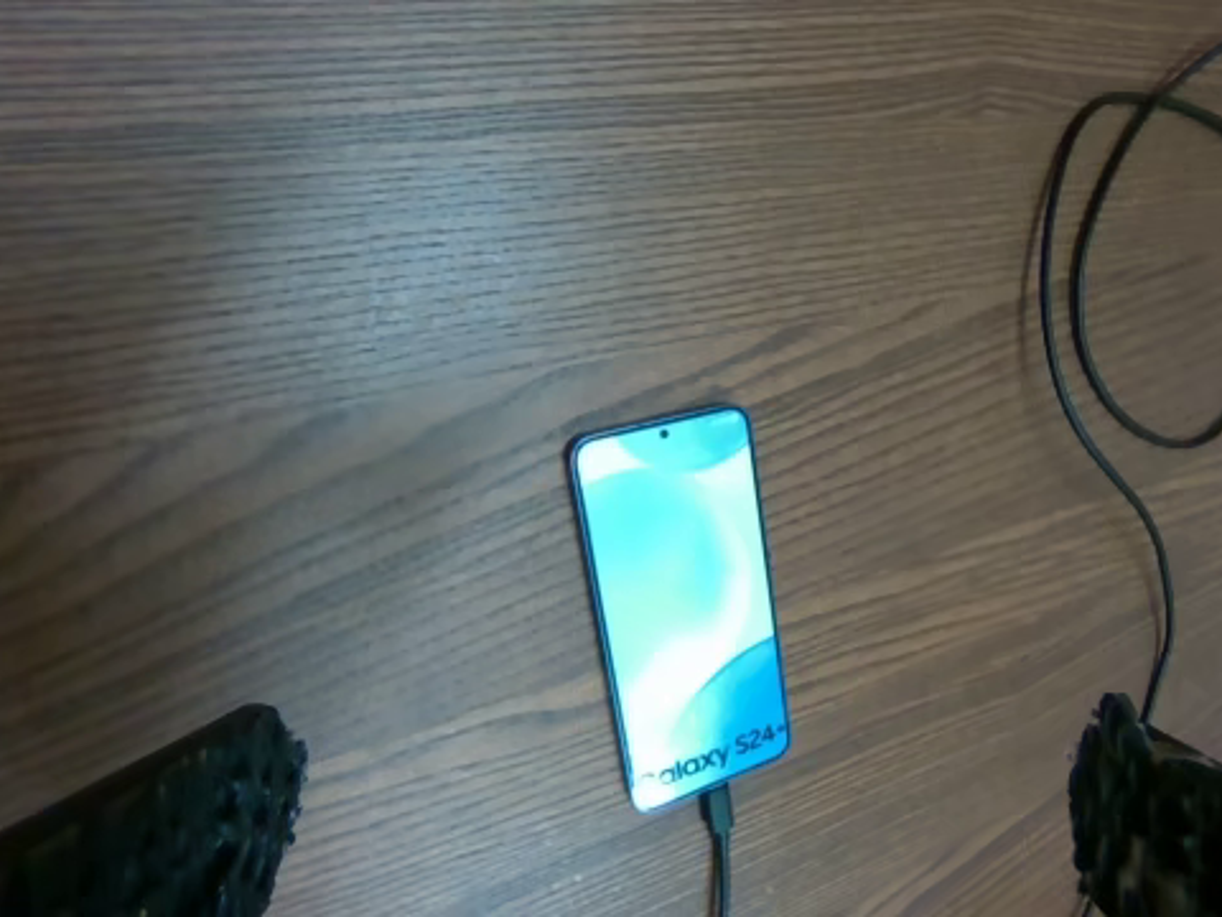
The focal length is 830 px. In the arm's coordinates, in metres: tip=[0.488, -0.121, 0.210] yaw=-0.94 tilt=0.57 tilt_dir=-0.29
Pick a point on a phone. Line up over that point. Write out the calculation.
Phone: at (663, 472)
Spot straight below the gripper: (410, 488)
Gap right in the picture ≈ 0.092 m
Gap up in the picture ≈ 0.002 m
Picture right, in the arm's axes = (cos(yaw), sin(yaw)) = (cos(-0.94), sin(-0.94)) = (0.590, -0.808)
Picture up, in the arm's axes = (-sin(yaw), cos(yaw)) = (0.808, 0.590)
Move = gap right × picture right + gap up × picture up = 0.092 × (0.590, -0.808) + 0.002 × (0.808, 0.590) = (0.056, -0.073) m
New position = tip + move = (0.488, -0.121) + (0.056, -0.073) = (0.544, -0.194) m
Length of the move = √(0.056² + (-0.073)²) = 0.092 m
Lined up before the move (within 0.02 m)? 0.092 ≥ 0.02, so no
